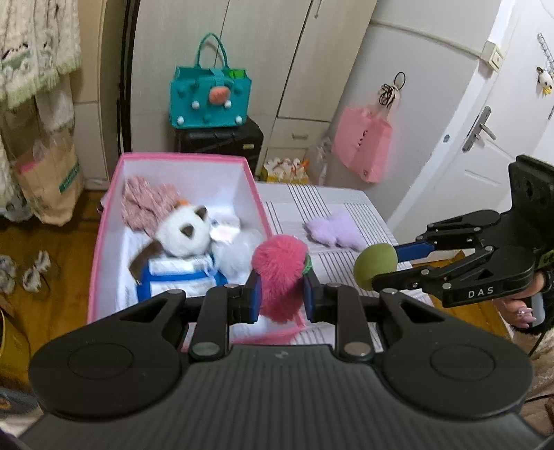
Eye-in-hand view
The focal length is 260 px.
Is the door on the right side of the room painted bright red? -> No, it's whitish.
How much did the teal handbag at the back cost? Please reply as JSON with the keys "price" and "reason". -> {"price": null, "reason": "The photo can't show what the bag cost."}
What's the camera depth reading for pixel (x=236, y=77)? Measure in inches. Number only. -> 35.7
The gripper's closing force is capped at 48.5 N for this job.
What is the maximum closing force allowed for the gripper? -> The gripper's closing force may be at most 48.5 N.
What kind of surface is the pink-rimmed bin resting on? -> A pale, striped tabletop
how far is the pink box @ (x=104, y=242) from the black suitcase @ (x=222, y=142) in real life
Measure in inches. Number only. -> 30.5
